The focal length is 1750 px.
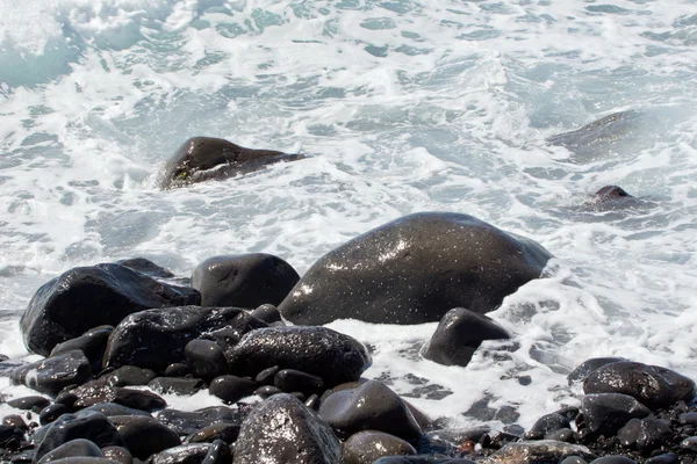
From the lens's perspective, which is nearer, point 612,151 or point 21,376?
point 21,376

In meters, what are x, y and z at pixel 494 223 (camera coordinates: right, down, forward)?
(1.33, -0.08, 15.95)

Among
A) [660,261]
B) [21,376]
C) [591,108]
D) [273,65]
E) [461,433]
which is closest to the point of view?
[461,433]

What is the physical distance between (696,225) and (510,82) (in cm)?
1094

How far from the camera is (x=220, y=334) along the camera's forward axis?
9898 millimetres

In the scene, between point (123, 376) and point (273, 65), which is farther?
point (273, 65)

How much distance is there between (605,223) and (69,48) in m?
16.7

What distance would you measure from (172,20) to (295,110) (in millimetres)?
8761

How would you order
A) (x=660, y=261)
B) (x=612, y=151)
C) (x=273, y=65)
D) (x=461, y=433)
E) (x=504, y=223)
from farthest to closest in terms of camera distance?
1. (x=273, y=65)
2. (x=612, y=151)
3. (x=504, y=223)
4. (x=660, y=261)
5. (x=461, y=433)

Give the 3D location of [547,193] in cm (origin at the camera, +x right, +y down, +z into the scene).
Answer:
(200, -39, 1753)

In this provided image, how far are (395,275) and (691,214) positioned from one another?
202 inches

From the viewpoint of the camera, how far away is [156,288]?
11766mm

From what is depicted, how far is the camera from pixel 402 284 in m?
11.4

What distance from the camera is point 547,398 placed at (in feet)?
29.1

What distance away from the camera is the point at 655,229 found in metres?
15.0

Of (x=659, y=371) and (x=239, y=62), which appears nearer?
(x=659, y=371)

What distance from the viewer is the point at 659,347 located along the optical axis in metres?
10.0

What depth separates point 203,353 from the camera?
949 cm

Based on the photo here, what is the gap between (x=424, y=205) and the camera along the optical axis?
56.3 ft

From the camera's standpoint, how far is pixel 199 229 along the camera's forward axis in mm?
16625

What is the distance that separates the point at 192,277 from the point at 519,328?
3.01m

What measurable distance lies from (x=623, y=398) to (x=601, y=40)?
73.1 ft

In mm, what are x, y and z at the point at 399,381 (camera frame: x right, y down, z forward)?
(276, 816, 9539)
